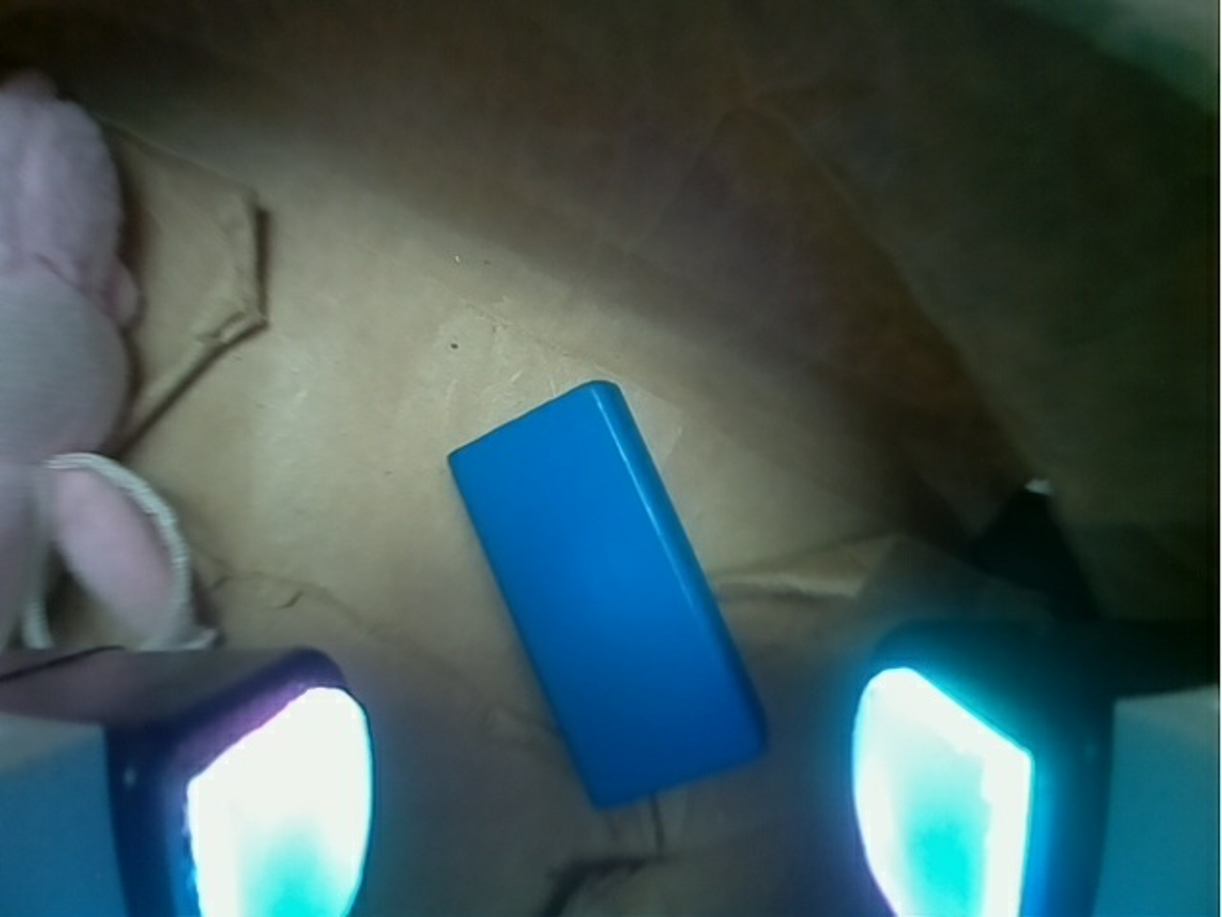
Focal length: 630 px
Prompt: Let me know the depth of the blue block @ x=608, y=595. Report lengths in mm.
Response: The camera is separated from the blue block @ x=608, y=595 by 99mm.

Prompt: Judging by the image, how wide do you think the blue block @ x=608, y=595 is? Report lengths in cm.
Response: The width of the blue block @ x=608, y=595 is 3.0cm.

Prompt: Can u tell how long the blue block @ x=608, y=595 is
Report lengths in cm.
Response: In real life, the blue block @ x=608, y=595 is about 6.3cm long.

